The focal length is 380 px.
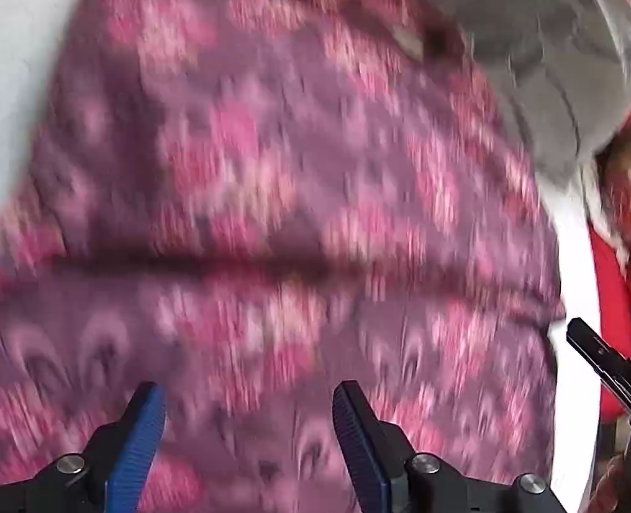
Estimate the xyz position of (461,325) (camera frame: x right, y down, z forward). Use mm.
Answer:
(89, 39, 217)

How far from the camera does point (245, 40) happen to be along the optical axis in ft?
0.594

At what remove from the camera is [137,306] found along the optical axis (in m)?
0.115

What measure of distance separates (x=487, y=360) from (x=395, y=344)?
0.096 metres

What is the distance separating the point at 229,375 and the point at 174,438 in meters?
0.029

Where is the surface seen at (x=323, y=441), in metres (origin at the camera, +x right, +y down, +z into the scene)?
(0.005, 0.073, 0.140)

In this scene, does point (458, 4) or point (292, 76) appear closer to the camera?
point (292, 76)

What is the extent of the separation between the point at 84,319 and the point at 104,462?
5.3 cm

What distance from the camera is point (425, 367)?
0.189 m

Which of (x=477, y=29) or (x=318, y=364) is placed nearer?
(x=318, y=364)

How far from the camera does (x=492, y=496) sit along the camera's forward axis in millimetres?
70

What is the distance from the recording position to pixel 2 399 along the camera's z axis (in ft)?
0.258

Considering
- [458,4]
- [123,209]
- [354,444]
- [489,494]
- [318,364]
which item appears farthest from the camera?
[458,4]

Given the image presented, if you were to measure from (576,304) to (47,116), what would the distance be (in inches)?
20.94

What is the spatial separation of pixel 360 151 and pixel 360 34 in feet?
0.342

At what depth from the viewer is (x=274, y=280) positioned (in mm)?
149

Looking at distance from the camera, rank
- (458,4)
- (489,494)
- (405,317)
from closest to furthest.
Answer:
(489,494) < (405,317) < (458,4)

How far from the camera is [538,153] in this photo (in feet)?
1.356

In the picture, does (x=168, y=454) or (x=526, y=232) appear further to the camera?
(x=526, y=232)

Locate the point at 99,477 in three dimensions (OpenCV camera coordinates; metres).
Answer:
(-0.043, 0.046, 0.060)

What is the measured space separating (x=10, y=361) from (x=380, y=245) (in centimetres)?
16.6

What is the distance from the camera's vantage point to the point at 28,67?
122mm

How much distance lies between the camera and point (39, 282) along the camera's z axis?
0.320 feet
